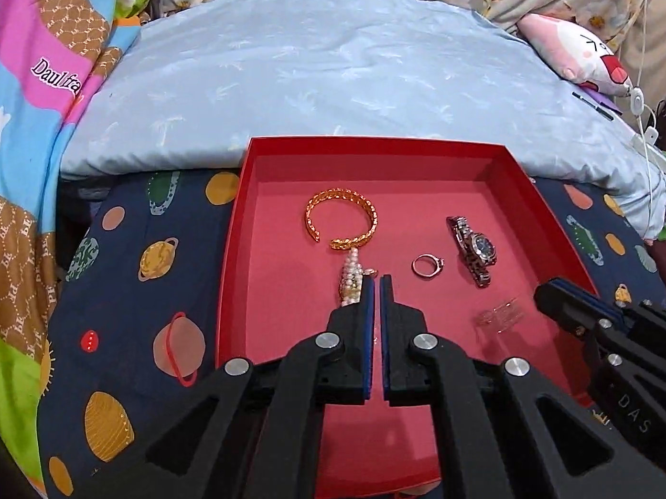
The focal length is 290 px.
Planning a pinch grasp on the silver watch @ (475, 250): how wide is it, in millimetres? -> Roughly 25 millimetres.
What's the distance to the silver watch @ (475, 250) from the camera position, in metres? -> 0.218 metres.
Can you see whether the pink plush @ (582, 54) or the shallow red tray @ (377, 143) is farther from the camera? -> The pink plush, it's more distant.
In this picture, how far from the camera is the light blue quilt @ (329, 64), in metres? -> Maybe 0.372 metres.
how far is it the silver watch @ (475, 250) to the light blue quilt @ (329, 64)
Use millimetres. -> Roughly 313 millimetres in a straight line.
